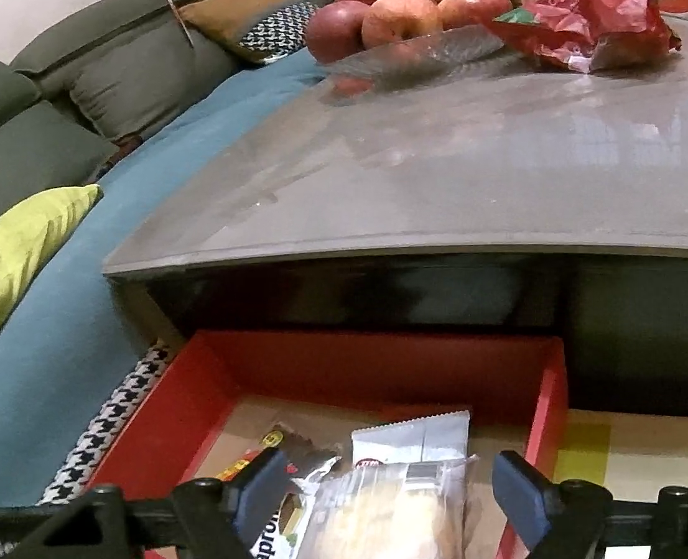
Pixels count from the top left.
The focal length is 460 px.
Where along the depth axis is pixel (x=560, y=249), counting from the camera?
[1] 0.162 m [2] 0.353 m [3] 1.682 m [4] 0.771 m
[1] 0.162 m

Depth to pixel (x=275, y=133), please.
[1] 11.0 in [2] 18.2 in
[2] 18.2 in

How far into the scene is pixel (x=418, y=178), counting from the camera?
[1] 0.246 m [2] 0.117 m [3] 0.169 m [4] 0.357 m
[1] 0.246 m

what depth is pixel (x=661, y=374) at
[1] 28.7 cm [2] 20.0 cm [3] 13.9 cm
[2] 20.0 cm

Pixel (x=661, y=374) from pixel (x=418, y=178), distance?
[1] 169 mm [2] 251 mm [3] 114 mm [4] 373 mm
[1] 169 mm

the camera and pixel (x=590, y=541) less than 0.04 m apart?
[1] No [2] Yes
[1] No

